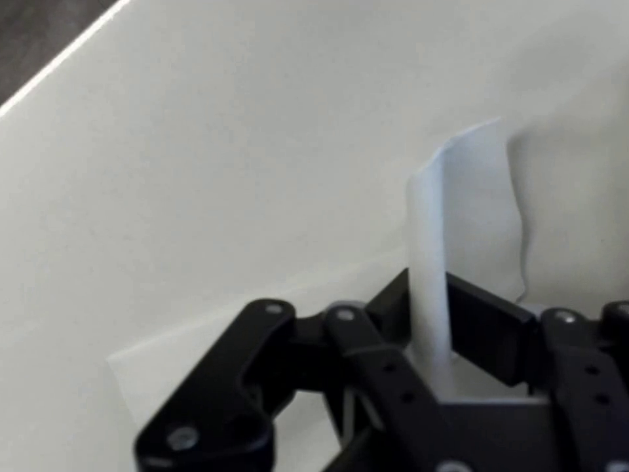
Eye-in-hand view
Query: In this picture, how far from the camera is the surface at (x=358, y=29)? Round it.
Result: 18 cm.
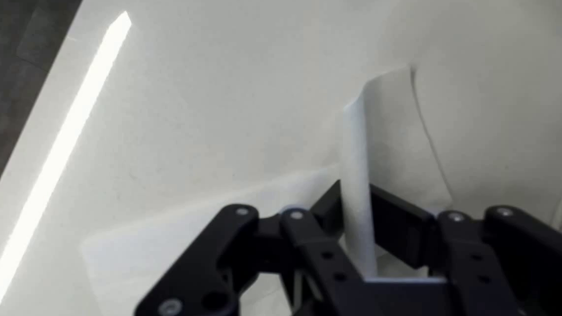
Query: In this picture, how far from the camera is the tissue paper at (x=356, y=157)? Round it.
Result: 15 cm.
